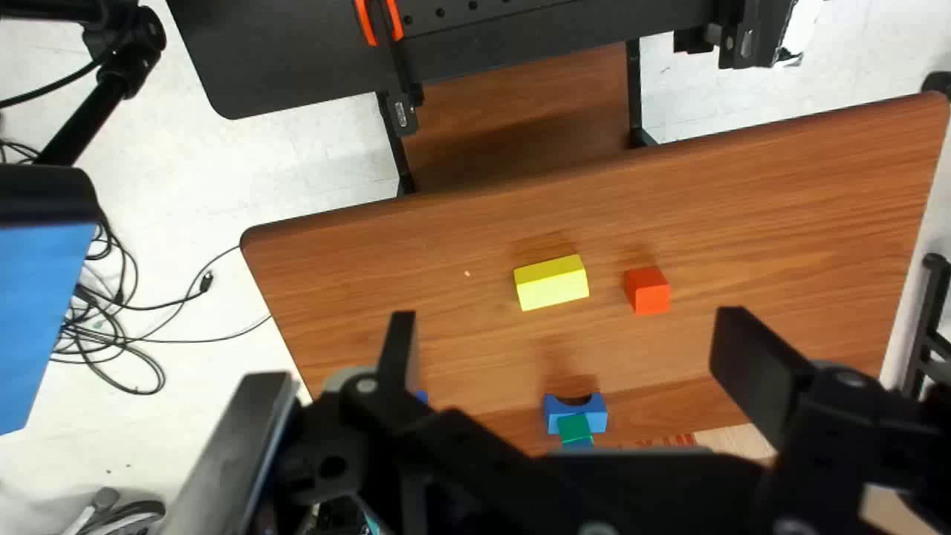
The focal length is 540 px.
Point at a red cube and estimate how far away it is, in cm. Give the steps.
Position in the image: (648, 291)
Opposite edges: (643, 267), (651, 314)
Size in the image = sqrt((651 - 643)^2 + (314 - 267)^2) = 48 px
Real size: about 4.4 cm
Distance from the camera = focal length * real size / size in the image = 540 * 4.4 / 48 = 49.5 cm
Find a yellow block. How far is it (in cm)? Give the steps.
Position in the image: (553, 283)
Opposite edges: (515, 291), (586, 274)
Size in the image = sqrt((586 - 515)^2 + (291 - 274)^2) = 73 px
Real size: about 6.3 cm
Distance from the camera = focal length * real size / size in the image = 540 * 6.3 / 73 = 46.6 cm
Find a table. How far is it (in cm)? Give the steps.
Position in the image: (802, 222)
Opposite edges: (296, 364), (914, 243)
Size in the image = sqrt((914 - 296)^2 + (364 - 243)^2) = 630 px
Real size: about 59.4 cm
Distance from the camera = focal length * real size / size in the image = 540 * 59.4 / 630 = 50.9 cm
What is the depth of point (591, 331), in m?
0.54
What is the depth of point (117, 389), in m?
1.58
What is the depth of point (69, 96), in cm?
109.0
